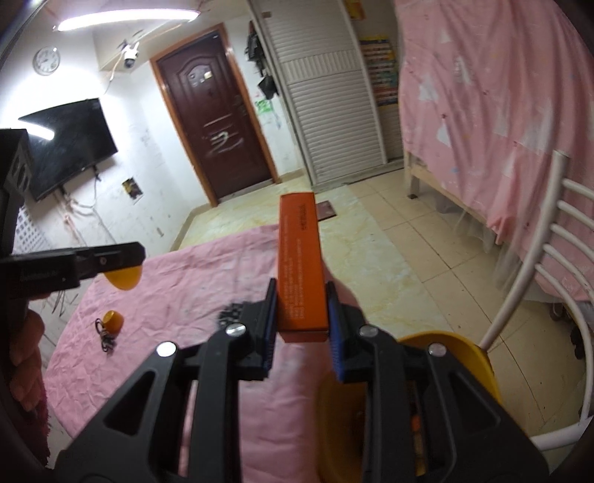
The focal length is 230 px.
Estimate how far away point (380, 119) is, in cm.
183.0
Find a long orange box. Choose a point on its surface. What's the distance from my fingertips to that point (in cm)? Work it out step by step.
Where the fingertips would meet: at (302, 297), depth ≈ 12.9 cm
Long orange box: at (301, 260), depth ≈ 11.6 cm
Ahead = object depth - fingertip depth = 11.6 - 12.9 = -1.3 cm
Right of the fingertips ≈ -0.1 cm
Down from the fingertips ≈ -2.3 cm
Total distance = sqrt(ahead^2 + right^2 + down^2) = sqrt((-1.3)^2 + (-0.1)^2 + (-2.3)^2) = 2.6 cm
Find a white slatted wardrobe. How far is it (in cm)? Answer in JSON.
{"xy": [327, 97], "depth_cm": 165.7}
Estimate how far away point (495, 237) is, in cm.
78.5
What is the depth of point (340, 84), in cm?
160.3
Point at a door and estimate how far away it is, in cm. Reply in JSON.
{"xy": [219, 123], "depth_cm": 226.2}
